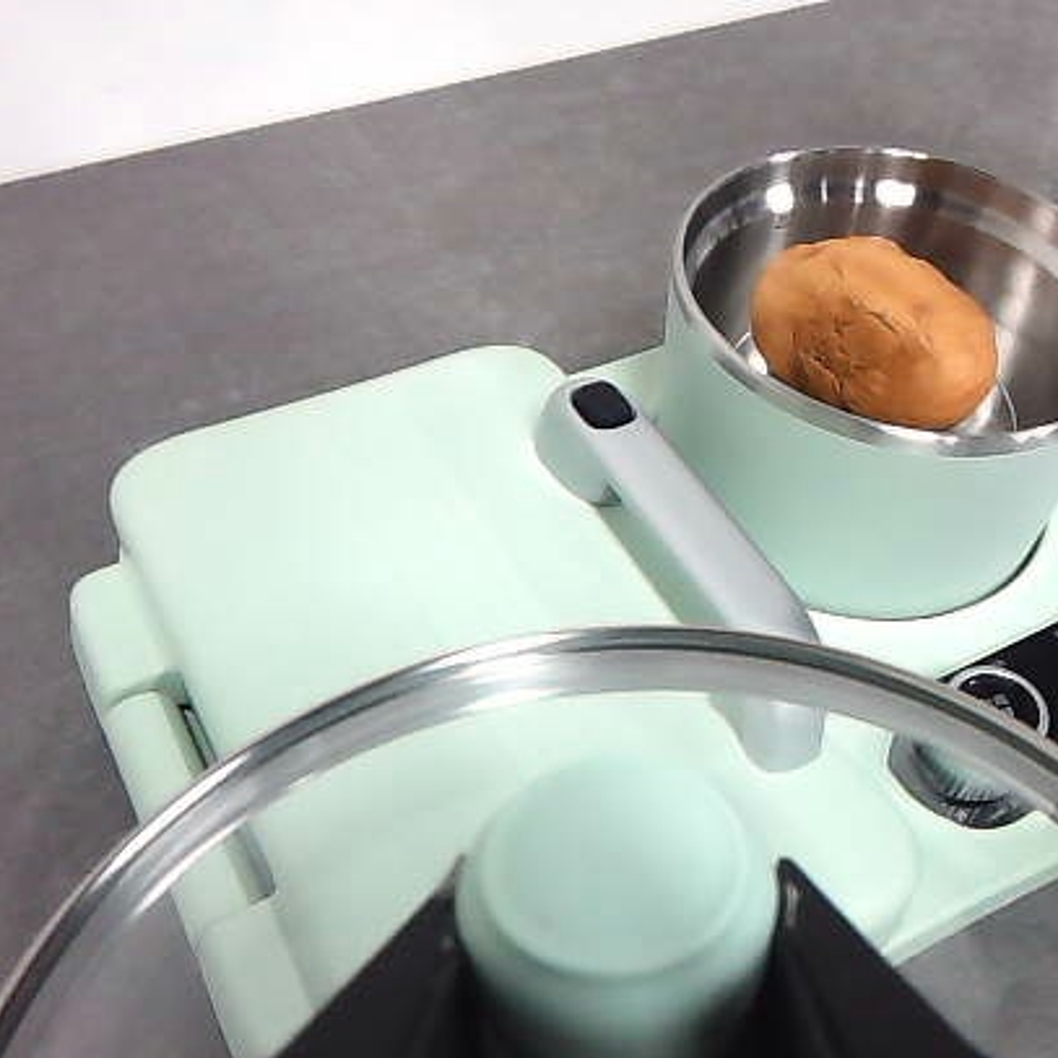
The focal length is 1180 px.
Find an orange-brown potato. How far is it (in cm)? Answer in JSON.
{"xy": [874, 328], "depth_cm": 38.1}
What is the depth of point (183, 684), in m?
0.354
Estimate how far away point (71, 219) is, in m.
0.606
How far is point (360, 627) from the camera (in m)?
0.355
